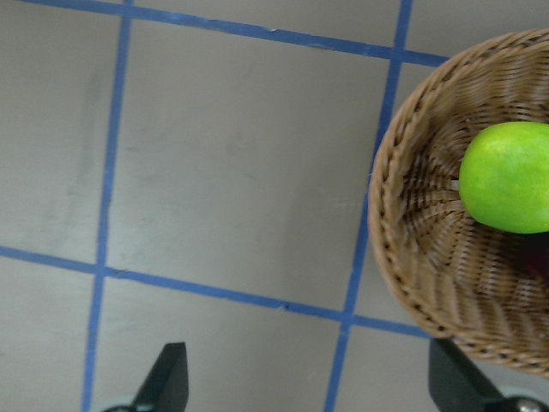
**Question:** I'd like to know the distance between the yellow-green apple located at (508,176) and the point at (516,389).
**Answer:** 21.9 centimetres

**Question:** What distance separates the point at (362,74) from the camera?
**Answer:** 34.0 centimetres

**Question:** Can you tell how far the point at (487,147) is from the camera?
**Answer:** 29.0 centimetres

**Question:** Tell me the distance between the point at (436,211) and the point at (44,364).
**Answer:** 40.3 centimetres

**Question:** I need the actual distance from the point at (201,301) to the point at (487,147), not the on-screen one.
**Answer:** 27.5 centimetres

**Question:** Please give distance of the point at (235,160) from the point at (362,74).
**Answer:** 13.2 centimetres

